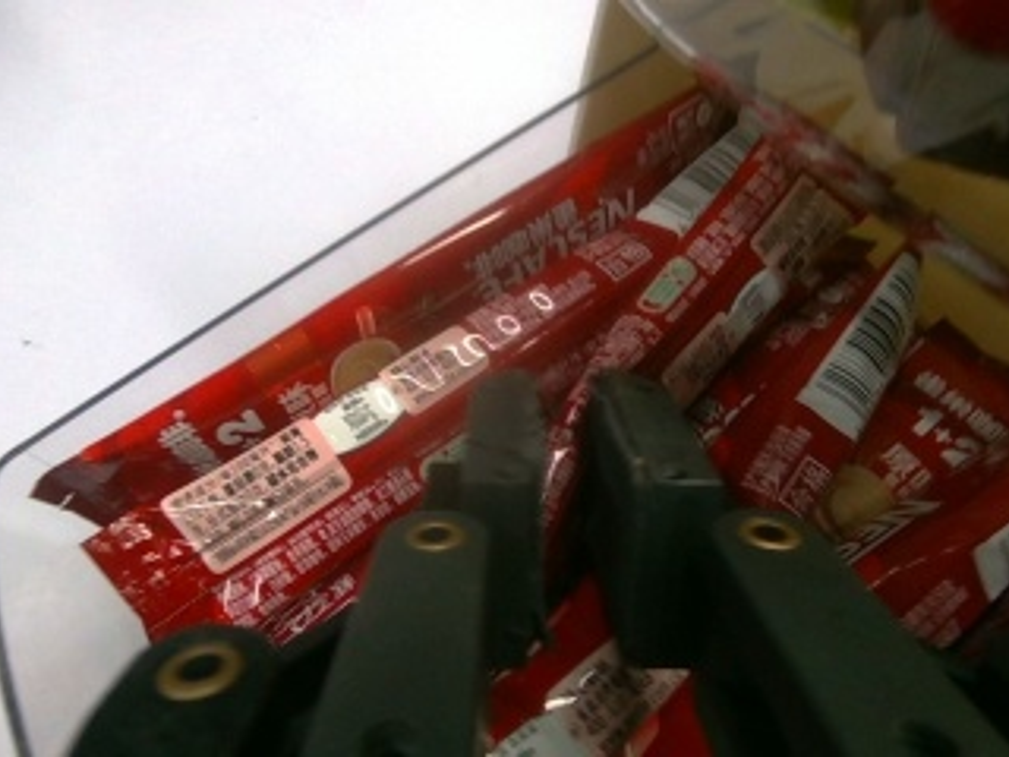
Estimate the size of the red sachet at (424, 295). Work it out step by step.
True size ≈ 13.8 cm
Edge pixels: (68, 510), (725, 115)
Size in the image = sqrt((725 - 68)^2 + (510 - 115)^2) = 767 px
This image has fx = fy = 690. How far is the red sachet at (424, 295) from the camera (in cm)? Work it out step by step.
Depth = focal length * true size / size in the image = 690 * 13.8 / 767 = 12.4 cm
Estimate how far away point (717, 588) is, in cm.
6.7
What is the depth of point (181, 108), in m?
0.242
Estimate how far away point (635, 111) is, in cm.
13.2
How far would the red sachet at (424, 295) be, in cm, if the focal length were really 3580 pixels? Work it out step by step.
Depth = focal length * true size / size in the image = 3580 * 13.8 / 767 = 64.4 cm
